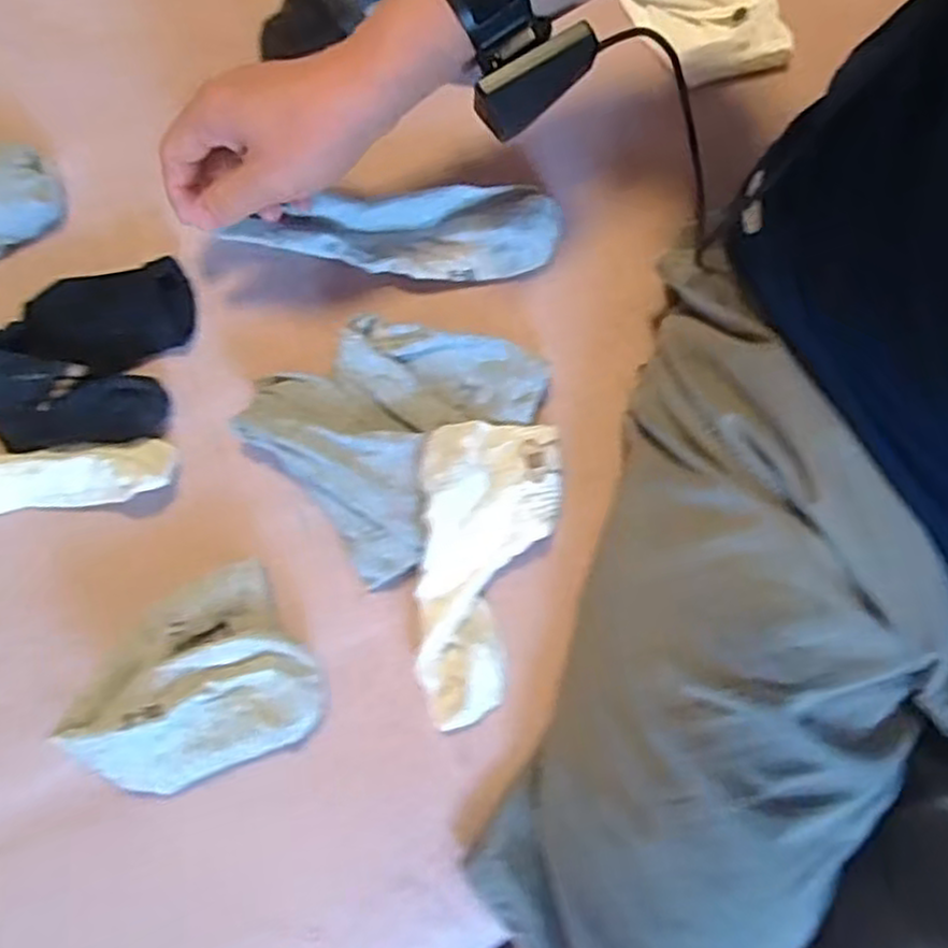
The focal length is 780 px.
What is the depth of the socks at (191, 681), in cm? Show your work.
Edge pixels: (85, 768), (301, 643)
Actual size ≈ 13.6 cm
Apparent size = √((301 − 85)² + (768 − 643)²) = 250 px
Distance from the camera = focal length × actual size ÷ apparent size = 780 × 13.6 ÷ 250 = 42.4 cm
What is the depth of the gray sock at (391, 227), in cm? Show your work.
Edge pixels: (219, 234), (562, 234)
Actual size ≈ 22.7 cm
Apparent size = 562 − 219 = 343 px
Distance from the camera = focal length × actual size ÷ apparent size = 780 × 22.7 ÷ 343 = 51.6 cm
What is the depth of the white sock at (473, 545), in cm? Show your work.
Edge pixels: (483, 421), (469, 729)
Actual size ≈ 17.8 cm
Apparent size = √((483 − 469)² + (729 − 421)²) = 308 px
Distance from the camera = focal length × actual size ÷ apparent size = 780 × 17.8 ÷ 308 = 45.1 cm
